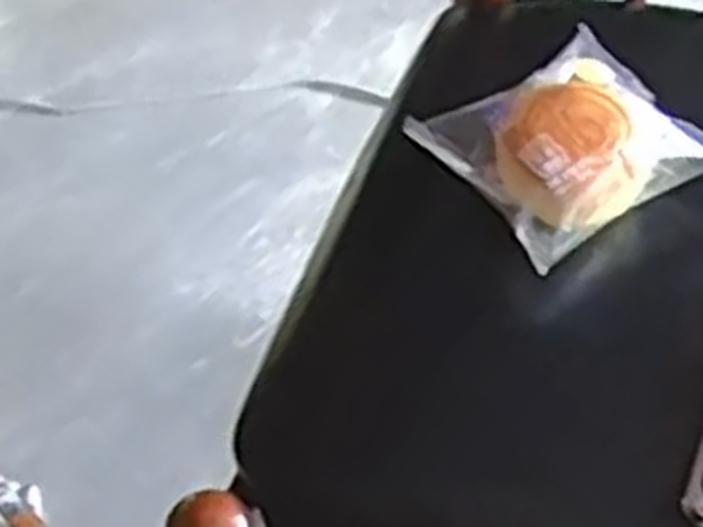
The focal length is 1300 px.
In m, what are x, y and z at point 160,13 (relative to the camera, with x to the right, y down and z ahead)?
(-0.183, -0.241, 1.287)

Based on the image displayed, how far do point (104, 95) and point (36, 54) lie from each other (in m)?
0.084

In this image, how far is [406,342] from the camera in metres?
0.601

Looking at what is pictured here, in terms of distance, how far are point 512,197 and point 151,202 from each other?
643mm

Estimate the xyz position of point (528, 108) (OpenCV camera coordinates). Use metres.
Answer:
(0.080, -0.070, 0.587)

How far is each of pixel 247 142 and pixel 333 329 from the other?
0.623 m

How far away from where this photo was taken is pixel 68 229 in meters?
1.151

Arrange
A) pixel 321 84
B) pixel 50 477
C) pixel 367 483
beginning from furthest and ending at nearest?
pixel 321 84 → pixel 50 477 → pixel 367 483

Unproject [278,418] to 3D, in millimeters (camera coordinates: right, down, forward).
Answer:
(-32, 69, 581)

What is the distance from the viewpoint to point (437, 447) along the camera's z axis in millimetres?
576

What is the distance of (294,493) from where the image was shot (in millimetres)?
566

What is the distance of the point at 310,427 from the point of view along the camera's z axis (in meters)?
0.579

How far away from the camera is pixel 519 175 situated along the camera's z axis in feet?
1.890

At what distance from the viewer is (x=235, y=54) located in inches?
49.80

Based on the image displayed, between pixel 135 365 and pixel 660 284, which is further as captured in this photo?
pixel 135 365

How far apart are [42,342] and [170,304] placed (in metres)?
0.106

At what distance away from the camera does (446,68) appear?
724 millimetres

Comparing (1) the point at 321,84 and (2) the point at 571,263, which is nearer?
(2) the point at 571,263

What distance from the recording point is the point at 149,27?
128.2 cm

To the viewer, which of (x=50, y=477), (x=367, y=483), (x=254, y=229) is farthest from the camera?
(x=254, y=229)

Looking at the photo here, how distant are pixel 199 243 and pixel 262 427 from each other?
0.581m

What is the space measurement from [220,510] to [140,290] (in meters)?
0.584

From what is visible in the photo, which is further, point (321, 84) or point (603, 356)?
point (321, 84)
